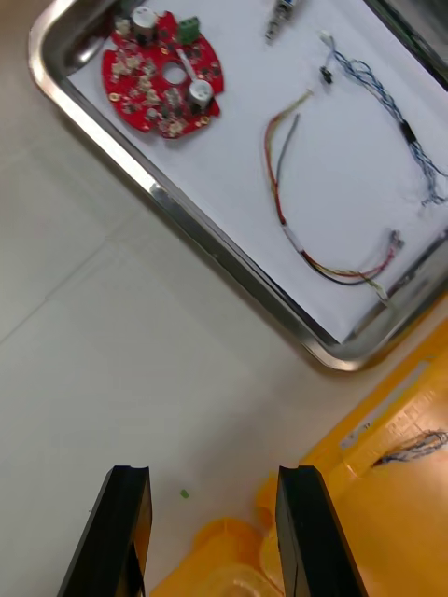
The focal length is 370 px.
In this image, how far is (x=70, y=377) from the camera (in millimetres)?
292

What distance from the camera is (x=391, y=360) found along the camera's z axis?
0.309 metres

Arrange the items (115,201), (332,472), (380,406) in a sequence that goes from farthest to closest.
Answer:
(115,201) → (380,406) → (332,472)

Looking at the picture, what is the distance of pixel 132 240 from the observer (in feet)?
0.957

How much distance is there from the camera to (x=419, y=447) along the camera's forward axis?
0.310 meters

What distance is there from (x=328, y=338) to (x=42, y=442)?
246 mm

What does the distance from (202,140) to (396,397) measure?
0.792ft

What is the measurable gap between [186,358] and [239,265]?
0.284 ft

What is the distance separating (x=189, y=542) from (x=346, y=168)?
1.104ft

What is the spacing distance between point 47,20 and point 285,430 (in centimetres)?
36.4

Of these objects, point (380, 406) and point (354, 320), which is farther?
point (354, 320)

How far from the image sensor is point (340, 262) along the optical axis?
30.2 centimetres

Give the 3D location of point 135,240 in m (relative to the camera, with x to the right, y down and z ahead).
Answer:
(-0.063, -0.046, 0.292)

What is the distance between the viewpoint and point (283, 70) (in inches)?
11.48

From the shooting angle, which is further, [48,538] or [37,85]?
[48,538]

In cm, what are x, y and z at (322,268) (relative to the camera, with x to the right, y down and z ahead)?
(8.7, -2.5, 30.1)

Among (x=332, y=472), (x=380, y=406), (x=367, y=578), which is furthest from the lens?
(x=367, y=578)

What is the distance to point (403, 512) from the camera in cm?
31.3

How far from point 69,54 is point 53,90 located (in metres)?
0.040

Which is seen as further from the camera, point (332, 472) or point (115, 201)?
point (115, 201)

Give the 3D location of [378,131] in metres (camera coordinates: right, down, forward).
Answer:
(0.133, -0.136, 0.298)

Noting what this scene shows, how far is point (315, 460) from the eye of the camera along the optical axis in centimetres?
28.8

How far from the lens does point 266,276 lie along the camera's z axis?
11.78 inches
